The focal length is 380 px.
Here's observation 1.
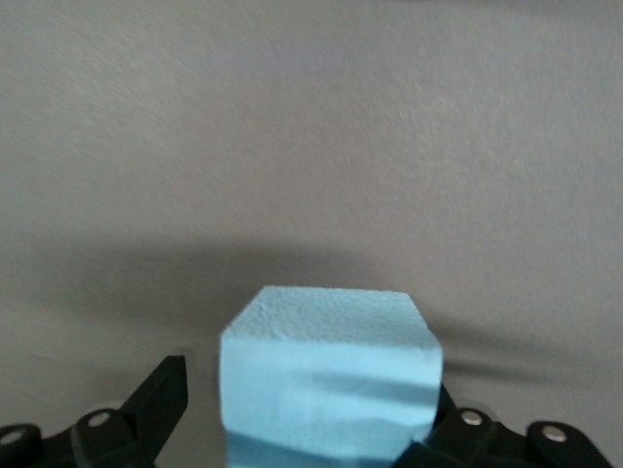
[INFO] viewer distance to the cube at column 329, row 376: 4.0 inches
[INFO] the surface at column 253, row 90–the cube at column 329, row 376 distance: 4.5 inches
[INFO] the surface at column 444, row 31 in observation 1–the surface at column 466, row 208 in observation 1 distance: 2.8 inches
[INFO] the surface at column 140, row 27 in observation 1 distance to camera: 6.1 inches
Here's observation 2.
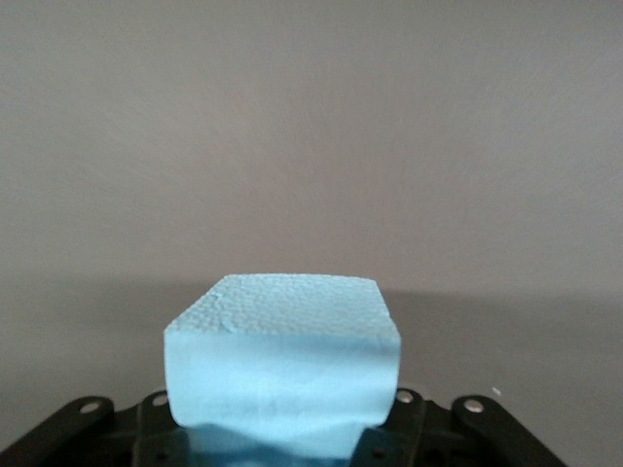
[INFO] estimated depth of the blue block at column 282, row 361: 3.6 inches
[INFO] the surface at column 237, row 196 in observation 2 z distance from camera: 9.6 inches
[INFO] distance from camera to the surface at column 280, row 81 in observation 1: 6.1 inches
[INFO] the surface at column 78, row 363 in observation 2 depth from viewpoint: 10.3 inches
